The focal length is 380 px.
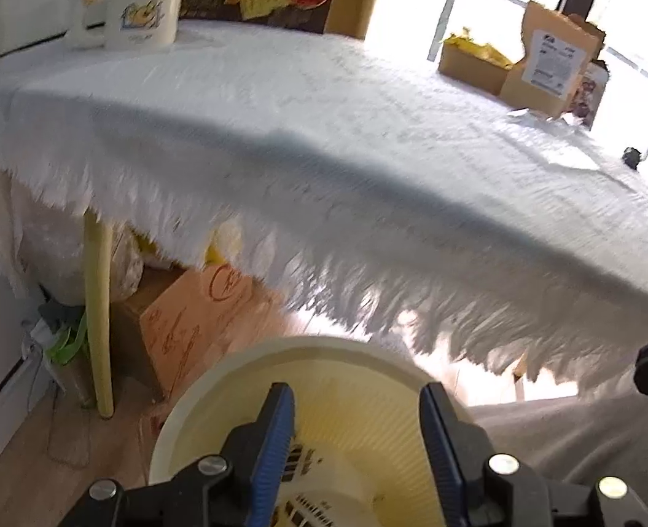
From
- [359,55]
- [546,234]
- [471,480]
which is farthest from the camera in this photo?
[359,55]

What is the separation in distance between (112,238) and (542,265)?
510 millimetres

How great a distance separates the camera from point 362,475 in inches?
10.74

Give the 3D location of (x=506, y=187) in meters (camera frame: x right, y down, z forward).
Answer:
(0.124, -0.055, 0.235)

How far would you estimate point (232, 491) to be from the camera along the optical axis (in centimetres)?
7.1

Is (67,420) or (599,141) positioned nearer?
(599,141)

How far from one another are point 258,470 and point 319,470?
0.712ft

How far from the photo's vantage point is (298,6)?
585 millimetres

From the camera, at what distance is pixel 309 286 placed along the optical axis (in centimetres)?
25.5

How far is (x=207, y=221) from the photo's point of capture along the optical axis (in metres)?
0.255

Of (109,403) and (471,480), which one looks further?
(109,403)

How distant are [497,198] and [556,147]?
0.804ft

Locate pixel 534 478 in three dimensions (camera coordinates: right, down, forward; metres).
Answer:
(0.045, 0.046, 0.062)

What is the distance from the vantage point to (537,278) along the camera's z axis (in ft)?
0.649

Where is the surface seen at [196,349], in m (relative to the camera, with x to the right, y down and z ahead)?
(-0.305, 0.198, 0.843)

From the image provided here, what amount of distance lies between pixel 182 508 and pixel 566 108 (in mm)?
690

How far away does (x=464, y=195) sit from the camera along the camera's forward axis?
208 mm

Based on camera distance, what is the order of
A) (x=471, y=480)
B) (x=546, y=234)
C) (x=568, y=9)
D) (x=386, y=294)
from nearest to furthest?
(x=471, y=480), (x=546, y=234), (x=386, y=294), (x=568, y=9)

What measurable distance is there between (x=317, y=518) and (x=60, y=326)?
25.92 inches

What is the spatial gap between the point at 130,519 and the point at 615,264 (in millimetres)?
276

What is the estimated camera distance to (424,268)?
22.1 centimetres

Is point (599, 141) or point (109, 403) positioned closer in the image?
point (599, 141)

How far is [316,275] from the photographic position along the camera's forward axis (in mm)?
248
